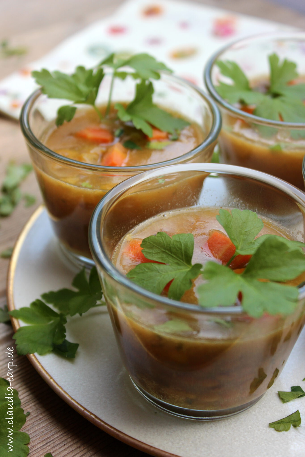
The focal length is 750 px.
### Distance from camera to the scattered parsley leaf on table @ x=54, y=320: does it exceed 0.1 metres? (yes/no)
Yes.

